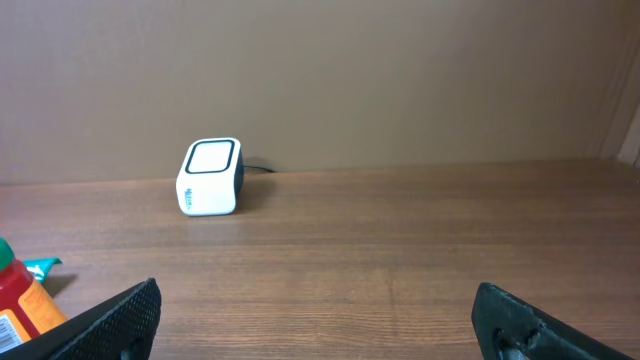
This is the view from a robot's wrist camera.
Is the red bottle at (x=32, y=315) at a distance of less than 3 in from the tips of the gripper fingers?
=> No.
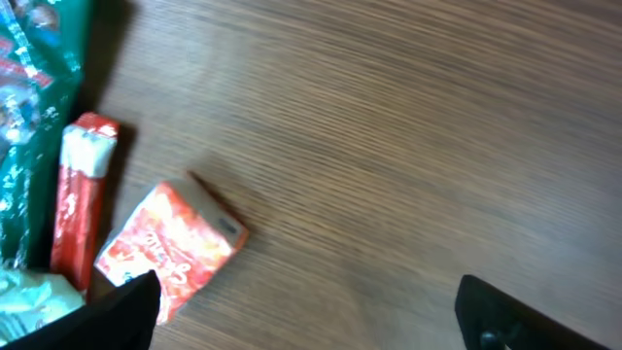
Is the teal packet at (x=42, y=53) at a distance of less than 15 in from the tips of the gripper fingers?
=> Yes.
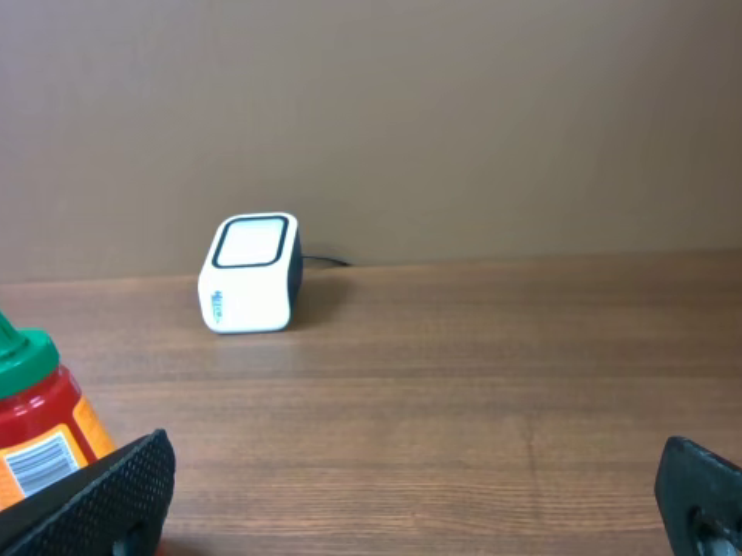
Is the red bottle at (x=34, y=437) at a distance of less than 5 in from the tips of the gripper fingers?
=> No.
